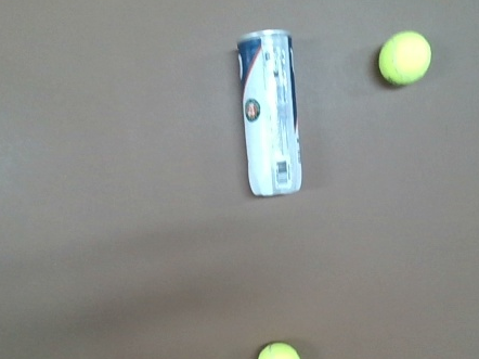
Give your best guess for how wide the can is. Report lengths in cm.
6.8cm.
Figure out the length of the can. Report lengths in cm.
20.8cm.
